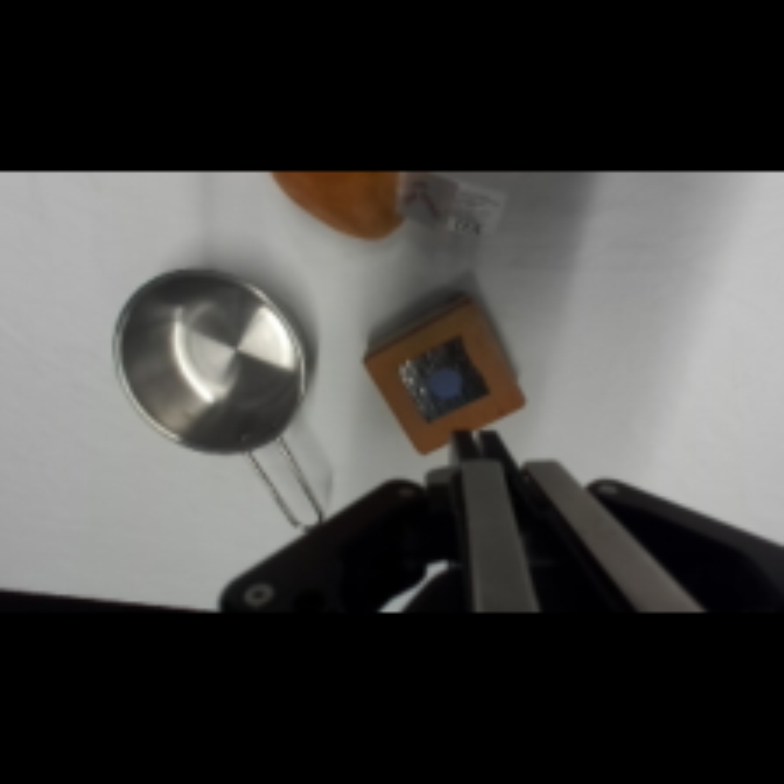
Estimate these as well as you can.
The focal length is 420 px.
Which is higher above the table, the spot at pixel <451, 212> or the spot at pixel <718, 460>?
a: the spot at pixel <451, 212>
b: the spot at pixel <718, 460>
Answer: a: the spot at pixel <451, 212>
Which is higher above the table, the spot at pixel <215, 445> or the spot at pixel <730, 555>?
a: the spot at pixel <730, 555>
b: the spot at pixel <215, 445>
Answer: a: the spot at pixel <730, 555>
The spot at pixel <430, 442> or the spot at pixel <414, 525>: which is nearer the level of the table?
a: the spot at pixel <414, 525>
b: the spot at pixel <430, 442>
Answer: b: the spot at pixel <430, 442>
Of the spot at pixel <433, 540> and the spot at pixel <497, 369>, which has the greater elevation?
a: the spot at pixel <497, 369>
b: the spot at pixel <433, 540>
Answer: b: the spot at pixel <433, 540>
